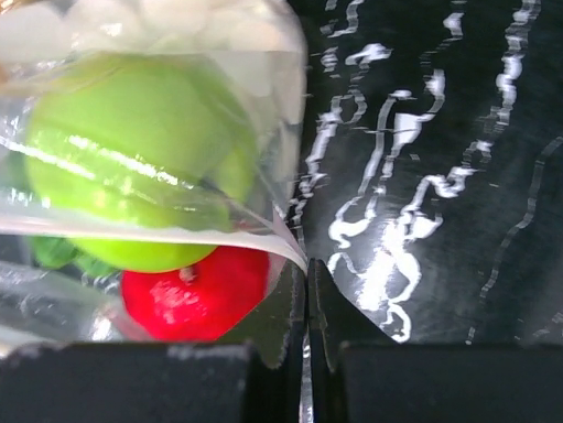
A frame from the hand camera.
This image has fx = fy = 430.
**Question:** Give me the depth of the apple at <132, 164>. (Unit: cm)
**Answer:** 15.3 cm

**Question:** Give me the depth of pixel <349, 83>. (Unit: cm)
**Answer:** 25.9 cm

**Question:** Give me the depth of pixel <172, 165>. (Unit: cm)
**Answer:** 15.6 cm

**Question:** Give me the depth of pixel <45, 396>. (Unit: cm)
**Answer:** 3.3 cm

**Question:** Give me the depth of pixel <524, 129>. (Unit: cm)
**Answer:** 23.5 cm

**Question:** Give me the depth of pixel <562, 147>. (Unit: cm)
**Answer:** 23.1 cm

